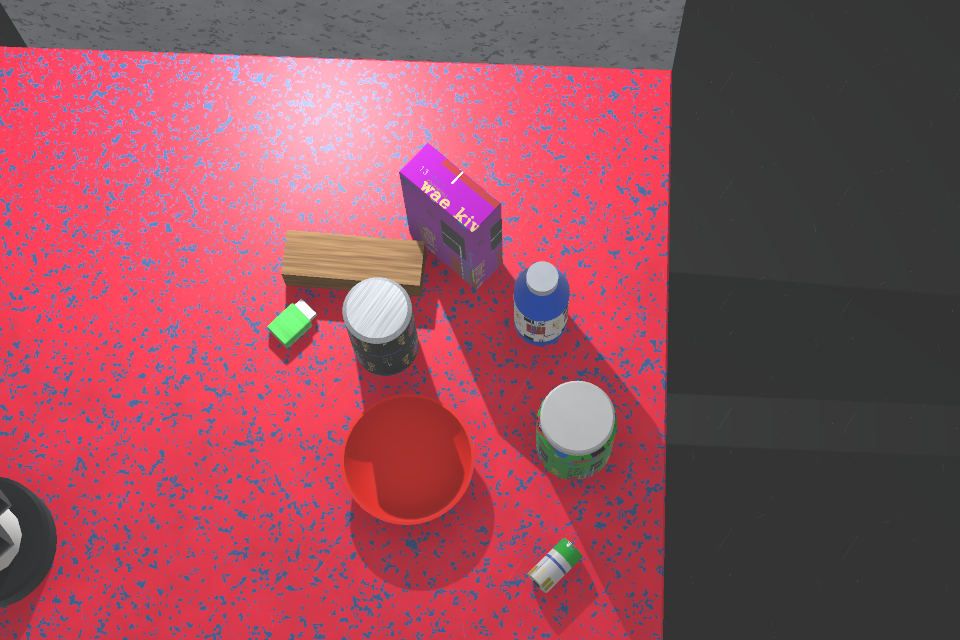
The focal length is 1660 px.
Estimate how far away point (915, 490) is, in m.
2.515
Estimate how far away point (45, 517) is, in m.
1.609
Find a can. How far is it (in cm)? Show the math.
Position in the image: (381, 326)
Edges: (349, 337), (413, 316)
Span in pixels = √((413 - 349)² + (337 - 316)²) = 67 px
Real span ≈ 6.3 cm
Depth = focal length · real span / span in pixels = 1660 · 6.3 / 67 = 156.1 cm
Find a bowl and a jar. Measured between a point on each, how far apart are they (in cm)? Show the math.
Bowl: at (407, 459), depth ≈ 164.7 cm
Jar: at (575, 430), depth ≈ 154.0 cm
Offset in the image plane ≈ 16.4 cm
Depth offset = 164.7 - 154.0 = 10.7 cm
Straight-line distance = √(offset in the image plane² + depth offset²) = √(16.4² + 10.7²) = 19.6 cm
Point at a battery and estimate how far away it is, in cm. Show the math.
Position in the image: (555, 565)
Edges: (535, 584), (573, 546)
Span in pixels = √((573 - 535)² + (584 - 546)²) = 54 px
Real span ≈ 5.2 cm
Depth = focal length · real span / span in pixels = 1660 · 5.2 / 54 = 159.9 cm
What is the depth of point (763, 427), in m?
2.550
